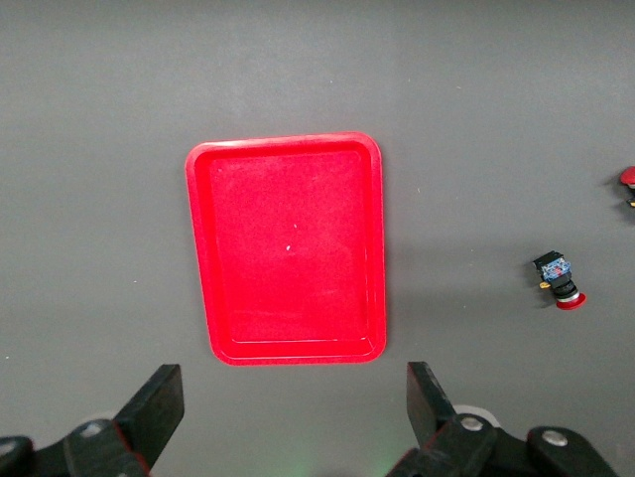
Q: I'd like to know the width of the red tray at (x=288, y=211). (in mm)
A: about 270 mm
